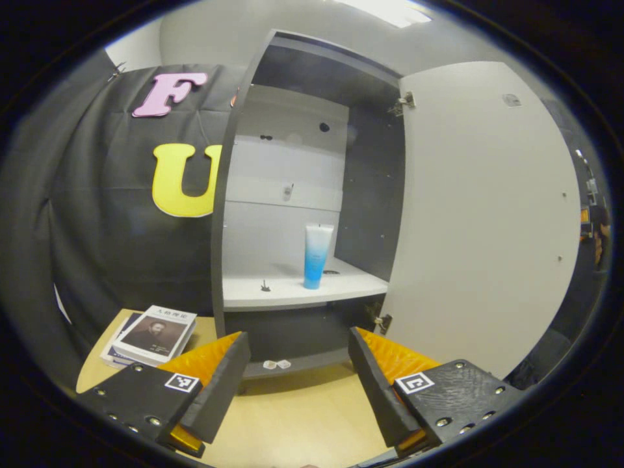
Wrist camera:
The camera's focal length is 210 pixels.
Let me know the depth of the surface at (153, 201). About 62.4 centimetres.
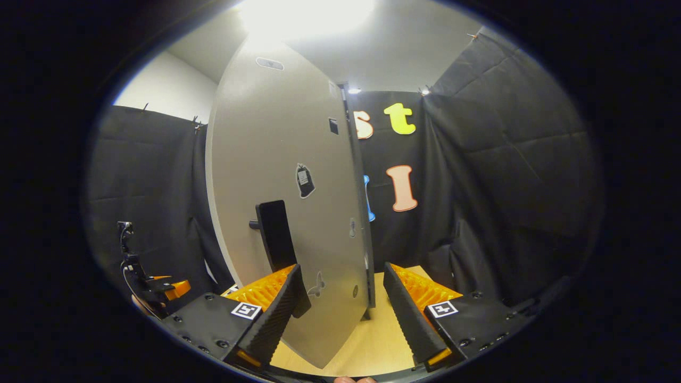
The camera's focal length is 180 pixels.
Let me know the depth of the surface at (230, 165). About 11.9 centimetres.
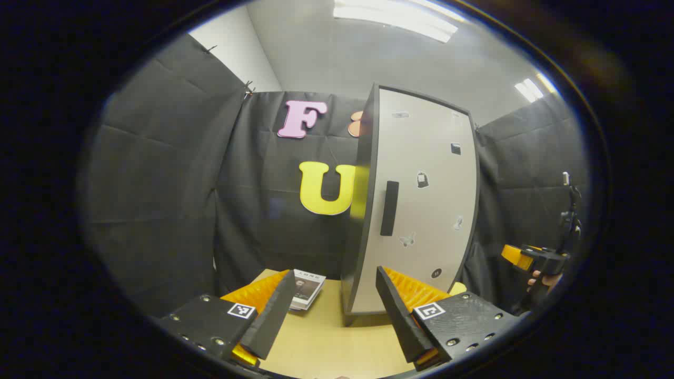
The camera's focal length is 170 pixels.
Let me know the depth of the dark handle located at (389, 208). About 39.2 centimetres.
